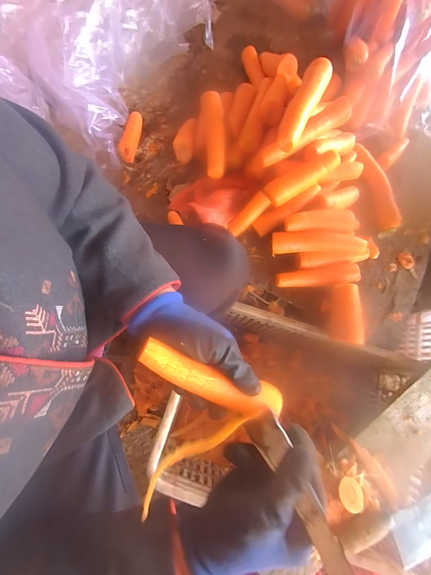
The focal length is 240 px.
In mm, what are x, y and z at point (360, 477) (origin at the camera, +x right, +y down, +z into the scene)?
(241, 314, 396)

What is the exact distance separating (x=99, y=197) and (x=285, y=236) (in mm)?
333

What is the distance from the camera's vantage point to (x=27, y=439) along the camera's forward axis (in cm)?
17.7

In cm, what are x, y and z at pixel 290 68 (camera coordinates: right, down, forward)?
(15.9, -46.6, 50.9)

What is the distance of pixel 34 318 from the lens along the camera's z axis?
170 mm

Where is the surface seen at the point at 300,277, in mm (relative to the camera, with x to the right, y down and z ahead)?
(169, -19, 476)

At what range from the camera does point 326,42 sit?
2.130ft

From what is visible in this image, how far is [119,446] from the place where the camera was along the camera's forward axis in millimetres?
385

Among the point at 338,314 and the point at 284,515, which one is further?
the point at 338,314

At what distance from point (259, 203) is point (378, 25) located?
0.507 metres

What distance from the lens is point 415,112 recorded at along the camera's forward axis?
0.589 metres

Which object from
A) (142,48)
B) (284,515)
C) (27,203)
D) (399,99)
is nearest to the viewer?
(27,203)

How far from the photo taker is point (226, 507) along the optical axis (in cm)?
21.9

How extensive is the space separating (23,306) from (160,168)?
18.87 inches

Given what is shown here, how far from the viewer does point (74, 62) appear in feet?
1.446

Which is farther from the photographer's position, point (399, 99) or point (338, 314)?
point (399, 99)

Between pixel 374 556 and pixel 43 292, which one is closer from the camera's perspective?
pixel 43 292

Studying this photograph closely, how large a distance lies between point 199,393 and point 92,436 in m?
0.199

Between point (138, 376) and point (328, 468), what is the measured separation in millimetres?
511

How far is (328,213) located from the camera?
45.5cm

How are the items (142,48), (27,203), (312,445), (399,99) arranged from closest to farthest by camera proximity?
(27,203), (312,445), (399,99), (142,48)

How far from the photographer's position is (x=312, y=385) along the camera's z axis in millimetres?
694

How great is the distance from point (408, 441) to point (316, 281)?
31.3 centimetres
